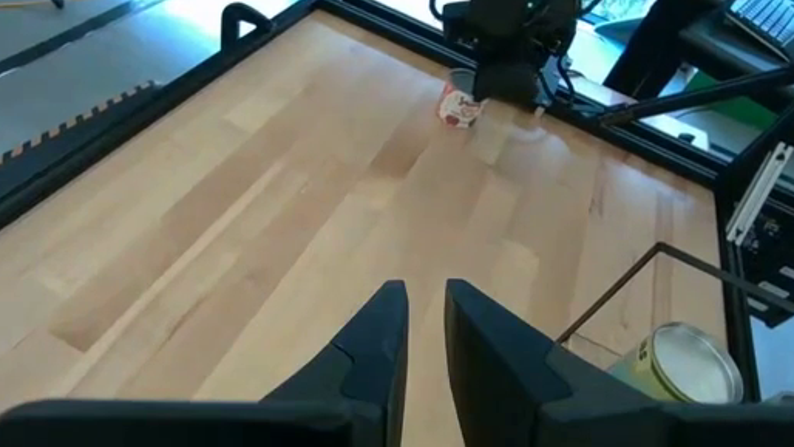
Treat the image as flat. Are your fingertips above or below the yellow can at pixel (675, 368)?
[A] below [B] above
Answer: [B] above
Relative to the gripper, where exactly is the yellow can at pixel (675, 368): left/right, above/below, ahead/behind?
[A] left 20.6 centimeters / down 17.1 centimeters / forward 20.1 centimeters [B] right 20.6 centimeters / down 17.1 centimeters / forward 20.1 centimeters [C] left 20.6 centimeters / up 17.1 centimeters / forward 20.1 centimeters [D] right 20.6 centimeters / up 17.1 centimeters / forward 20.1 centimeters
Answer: [B] right 20.6 centimeters / down 17.1 centimeters / forward 20.1 centimeters
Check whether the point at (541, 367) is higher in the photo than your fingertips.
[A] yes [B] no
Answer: [B] no
